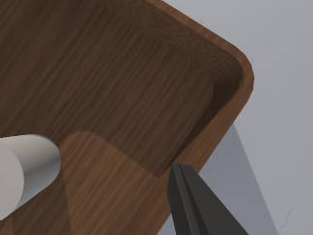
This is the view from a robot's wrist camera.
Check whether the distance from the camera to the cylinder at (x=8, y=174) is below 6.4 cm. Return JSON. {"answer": false}
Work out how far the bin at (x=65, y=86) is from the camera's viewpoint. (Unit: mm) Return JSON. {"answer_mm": 177}
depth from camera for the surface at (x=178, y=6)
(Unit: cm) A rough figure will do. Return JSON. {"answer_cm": 19}
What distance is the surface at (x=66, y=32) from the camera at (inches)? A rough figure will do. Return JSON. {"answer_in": 7}
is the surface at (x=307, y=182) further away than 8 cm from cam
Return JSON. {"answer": true}
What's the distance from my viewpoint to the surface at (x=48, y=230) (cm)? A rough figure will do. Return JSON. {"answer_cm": 18}
